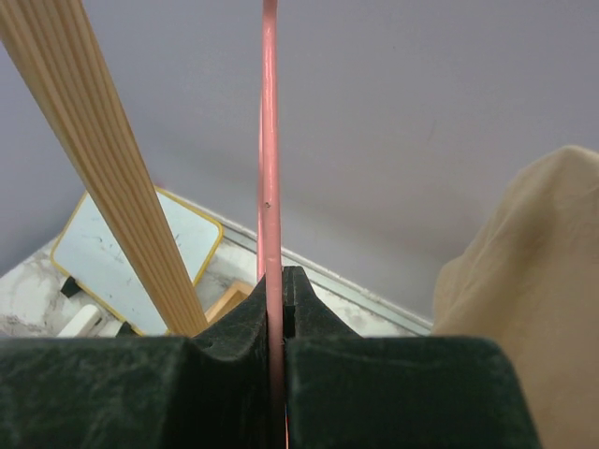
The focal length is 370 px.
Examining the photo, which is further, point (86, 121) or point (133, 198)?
point (133, 198)

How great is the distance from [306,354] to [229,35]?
510mm

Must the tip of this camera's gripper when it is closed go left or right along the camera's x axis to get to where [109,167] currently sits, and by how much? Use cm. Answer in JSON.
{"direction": "left", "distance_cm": 13.8}

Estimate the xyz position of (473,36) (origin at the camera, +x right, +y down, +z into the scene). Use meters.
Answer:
(0.156, -0.173, 0.331)

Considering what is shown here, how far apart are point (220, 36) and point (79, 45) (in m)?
0.286

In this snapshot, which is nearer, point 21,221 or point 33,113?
point 33,113

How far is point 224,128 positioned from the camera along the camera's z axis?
589 millimetres

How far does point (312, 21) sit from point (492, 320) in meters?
0.357

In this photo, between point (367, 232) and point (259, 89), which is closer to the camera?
point (259, 89)

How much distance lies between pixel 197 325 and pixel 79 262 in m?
0.293

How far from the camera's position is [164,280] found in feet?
1.279

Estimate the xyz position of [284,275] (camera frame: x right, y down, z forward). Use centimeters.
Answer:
(-0.6, 1.7, 13.0)

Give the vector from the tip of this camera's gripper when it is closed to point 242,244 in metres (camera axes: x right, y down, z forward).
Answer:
(-0.107, 0.018, 0.573)

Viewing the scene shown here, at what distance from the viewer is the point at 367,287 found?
65.5cm

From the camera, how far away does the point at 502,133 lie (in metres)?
0.368

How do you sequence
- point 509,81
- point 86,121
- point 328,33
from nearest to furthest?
point 86,121 → point 509,81 → point 328,33

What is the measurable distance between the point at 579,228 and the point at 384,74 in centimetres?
24.5

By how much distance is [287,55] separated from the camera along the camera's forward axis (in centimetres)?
44.1

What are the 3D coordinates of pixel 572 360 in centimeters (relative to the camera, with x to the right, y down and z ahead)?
(19.4, 9.6, 26.0)

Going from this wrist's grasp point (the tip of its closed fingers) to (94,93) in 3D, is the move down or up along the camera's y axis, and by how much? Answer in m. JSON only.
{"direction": "up", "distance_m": 0.108}

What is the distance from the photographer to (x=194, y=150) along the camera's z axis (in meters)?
0.672

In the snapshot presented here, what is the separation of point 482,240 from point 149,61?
548 mm

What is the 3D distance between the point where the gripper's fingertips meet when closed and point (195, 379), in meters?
0.115

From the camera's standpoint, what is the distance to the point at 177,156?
2.354ft

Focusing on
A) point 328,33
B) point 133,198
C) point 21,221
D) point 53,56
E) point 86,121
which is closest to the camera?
point 53,56

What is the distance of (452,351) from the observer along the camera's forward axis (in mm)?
33

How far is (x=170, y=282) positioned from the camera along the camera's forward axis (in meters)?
0.401
